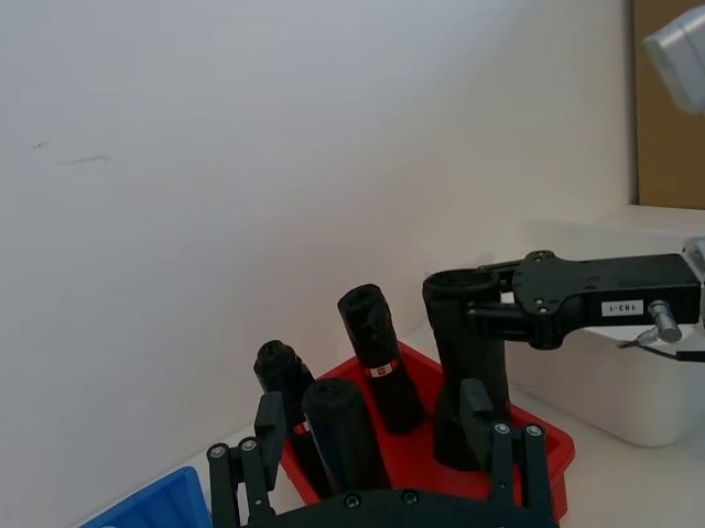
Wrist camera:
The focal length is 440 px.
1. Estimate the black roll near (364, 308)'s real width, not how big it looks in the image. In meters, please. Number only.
0.037
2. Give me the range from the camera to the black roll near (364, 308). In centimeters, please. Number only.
39.2
